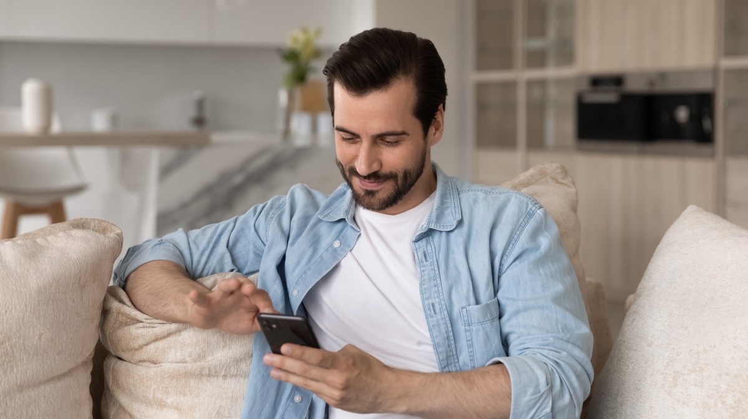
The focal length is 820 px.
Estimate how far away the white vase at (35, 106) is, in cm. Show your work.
Edges: (36, 78), (37, 134)
True size ≈ 24.1 cm
Size in pixels = √((37 - 36)² + (134 - 78)²) = 56 px
Depth = focal length × true size / size in pixels = 820 × 24.1 / 56 = 352.9 cm
